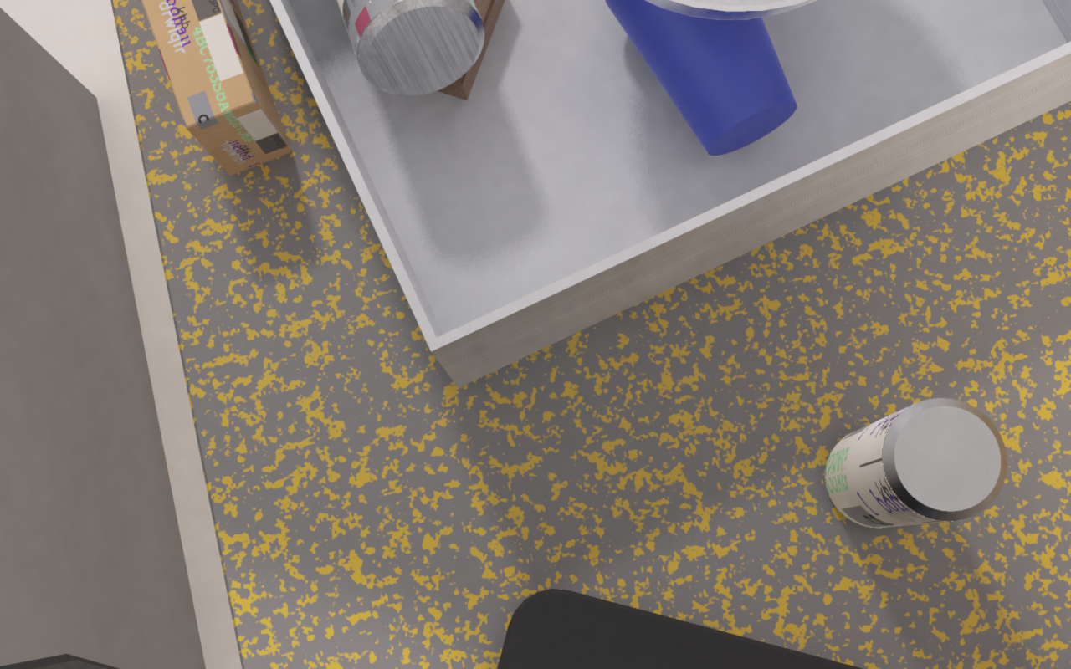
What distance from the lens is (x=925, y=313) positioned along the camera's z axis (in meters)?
0.66

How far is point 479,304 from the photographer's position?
66.5cm

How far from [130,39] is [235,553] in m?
0.31

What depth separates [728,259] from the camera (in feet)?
2.17

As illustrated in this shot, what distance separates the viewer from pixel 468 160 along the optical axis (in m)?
0.68

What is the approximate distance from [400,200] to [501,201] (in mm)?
58

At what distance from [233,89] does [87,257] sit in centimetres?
69.8

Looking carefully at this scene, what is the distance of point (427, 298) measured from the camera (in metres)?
0.67

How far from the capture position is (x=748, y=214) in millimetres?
572

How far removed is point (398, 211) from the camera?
2.220 ft

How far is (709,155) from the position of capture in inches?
26.59

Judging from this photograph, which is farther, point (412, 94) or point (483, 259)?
point (483, 259)

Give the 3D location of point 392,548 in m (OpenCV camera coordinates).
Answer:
(-0.077, 0.116, 0.646)

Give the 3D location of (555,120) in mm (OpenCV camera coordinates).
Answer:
(11, -123, 683)

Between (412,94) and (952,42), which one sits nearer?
(412,94)

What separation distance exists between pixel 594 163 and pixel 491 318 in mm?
169

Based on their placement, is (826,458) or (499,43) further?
(499,43)
